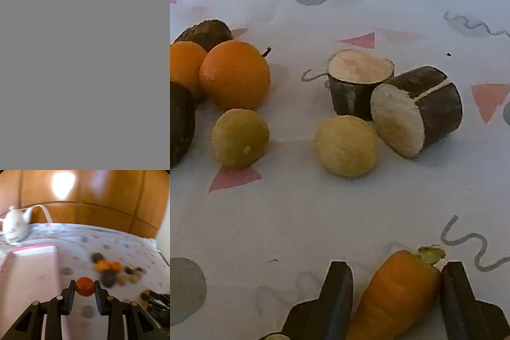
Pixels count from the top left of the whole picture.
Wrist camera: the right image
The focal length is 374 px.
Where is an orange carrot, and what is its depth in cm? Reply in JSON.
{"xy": [392, 307], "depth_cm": 10.9}
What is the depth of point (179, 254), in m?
0.130
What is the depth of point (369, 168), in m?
0.158
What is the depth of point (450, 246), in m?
0.140
